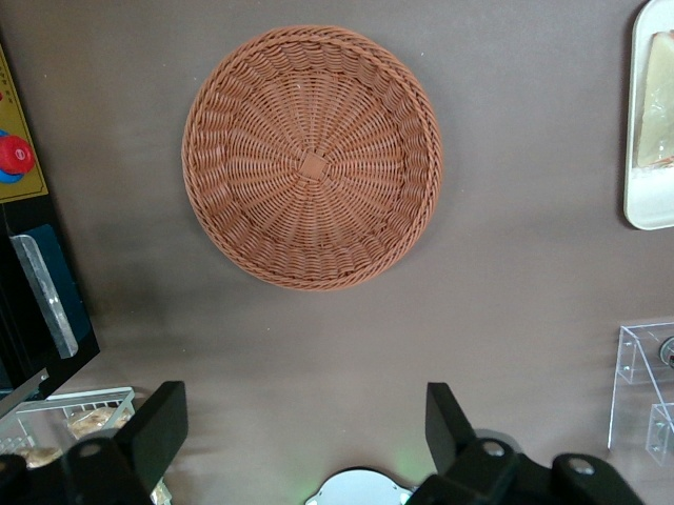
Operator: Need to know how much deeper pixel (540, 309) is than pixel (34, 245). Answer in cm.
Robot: 11.5 centimetres.
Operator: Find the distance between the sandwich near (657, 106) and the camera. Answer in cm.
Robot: 46.3 centimetres.
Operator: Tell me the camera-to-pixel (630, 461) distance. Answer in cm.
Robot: 64.8 centimetres.
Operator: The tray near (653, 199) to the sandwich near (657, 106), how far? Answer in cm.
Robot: 11.1 centimetres.
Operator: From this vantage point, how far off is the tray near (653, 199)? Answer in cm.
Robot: 50.5 centimetres.
